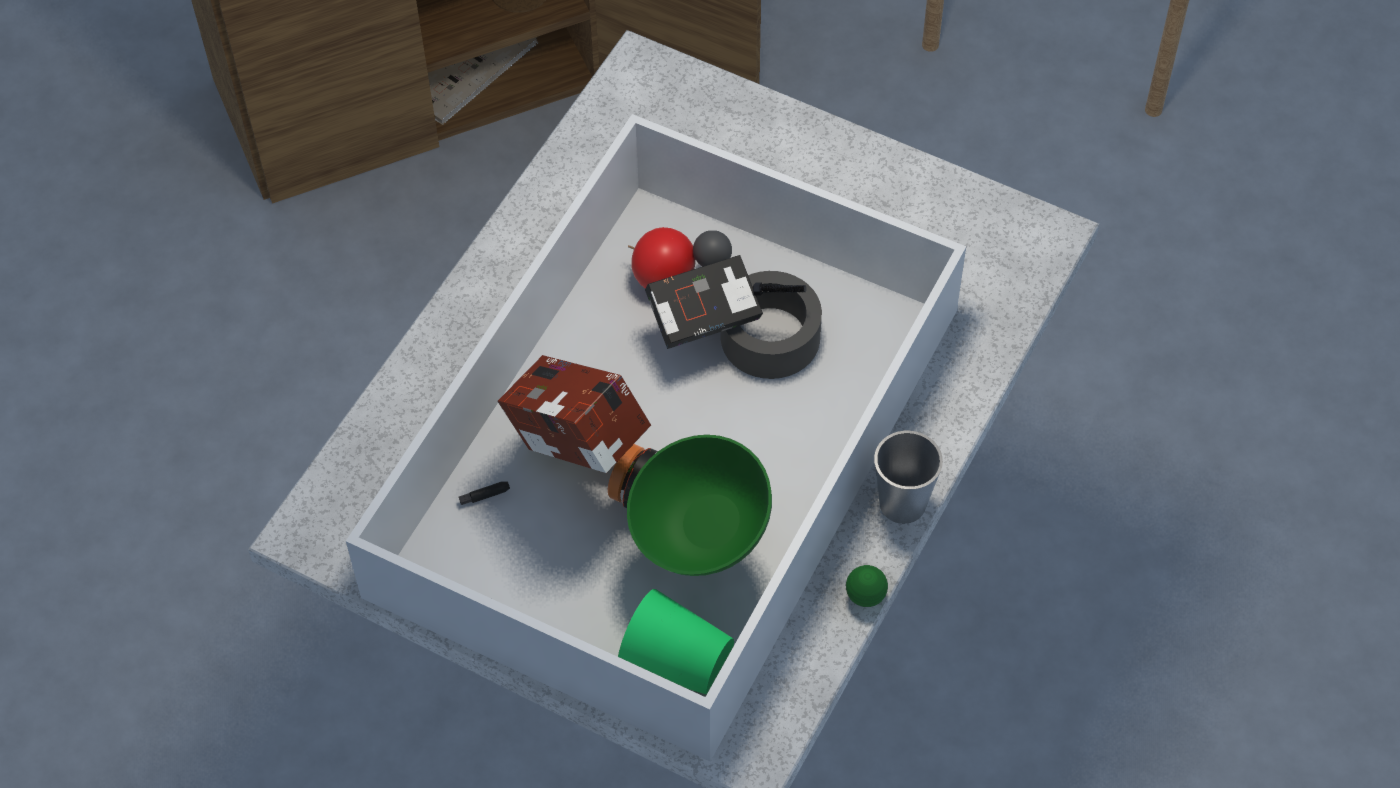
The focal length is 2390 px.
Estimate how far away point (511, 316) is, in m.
2.50
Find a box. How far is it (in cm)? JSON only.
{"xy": [574, 413], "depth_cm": 233.4}
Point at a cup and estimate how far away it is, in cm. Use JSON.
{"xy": [906, 474], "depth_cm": 249.0}
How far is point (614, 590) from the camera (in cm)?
243.9
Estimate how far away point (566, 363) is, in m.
2.41
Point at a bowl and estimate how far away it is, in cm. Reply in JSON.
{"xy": [699, 505], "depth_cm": 241.3}
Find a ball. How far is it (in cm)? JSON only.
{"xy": [711, 247], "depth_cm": 258.0}
